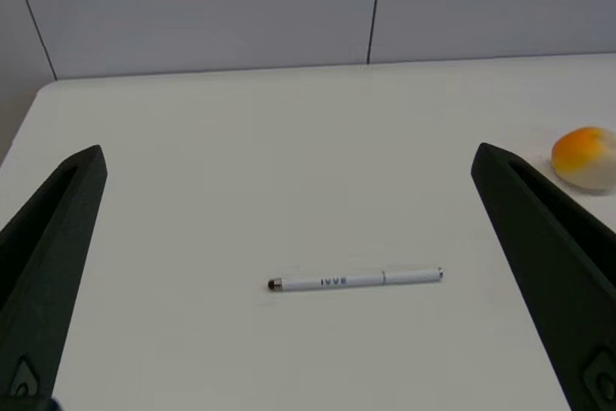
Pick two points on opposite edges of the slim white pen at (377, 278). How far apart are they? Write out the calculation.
True span ≈ 14.2 cm
Edges: (267, 285), (443, 274)
Apparent span = sqrt((443 - 267)^2 + (285 - 274)^2) = 176 px
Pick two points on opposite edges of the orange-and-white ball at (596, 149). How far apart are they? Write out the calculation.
True span ≈ 5.7 cm
Edges: (575, 185), (608, 130)
Apparent span = sqrt((608 - 575)^2 + (185 - 130)^2) = 64 px
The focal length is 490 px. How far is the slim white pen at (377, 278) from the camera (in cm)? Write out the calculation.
Distance = focal length * true span / apparent span = 490 * 14.2 / 176 = 39.5 cm
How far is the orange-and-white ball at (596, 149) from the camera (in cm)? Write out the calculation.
Distance = focal length * true span / apparent span = 490 * 5.7 / 64 = 43.6 cm
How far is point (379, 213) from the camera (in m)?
0.451
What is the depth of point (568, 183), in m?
0.467
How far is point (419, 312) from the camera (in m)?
0.378
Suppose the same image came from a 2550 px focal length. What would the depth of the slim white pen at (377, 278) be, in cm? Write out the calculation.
Distance = focal length * true span / apparent span = 2550 * 14.2 / 176 = 205.7 cm
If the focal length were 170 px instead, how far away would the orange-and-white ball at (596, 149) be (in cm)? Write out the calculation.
Distance = focal length * true span / apparent span = 170 * 5.7 / 64 = 15.1 cm
